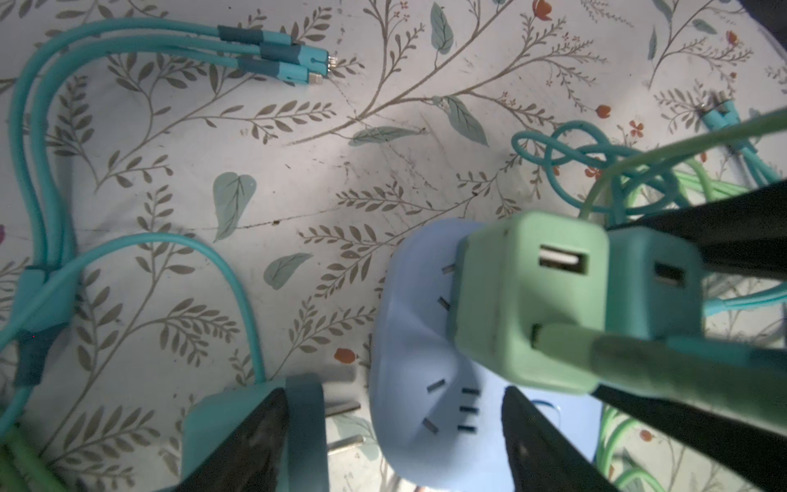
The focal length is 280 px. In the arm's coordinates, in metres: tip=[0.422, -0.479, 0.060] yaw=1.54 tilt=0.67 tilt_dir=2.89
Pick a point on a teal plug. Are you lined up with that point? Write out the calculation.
Teal plug: at (654, 298)
Spot straight below the gripper: (389, 400)
Offset right in the image ≈ 0.059 m
Offset up in the image ≈ 0.033 m
Image right, in the arm's axes = (cos(yaw), sin(yaw)) = (cos(1.54), sin(1.54)) = (0.031, 1.000)
Image up, in the arm's axes = (-sin(yaw), cos(yaw)) = (-1.000, 0.031)
Move = offset right × image right + offset up × image up = 0.059 × (0.031, 1.000) + 0.033 × (-1.000, 0.031) = (-0.031, 0.060) m
New position = tip + move = (0.422, -0.479) + (-0.031, 0.060) = (0.391, -0.419) m
Length of the move = √((-0.031)² + 0.060²) = 0.068 m
Lined up (within 0.02 m)? 0.068 ≥ 0.02, so no
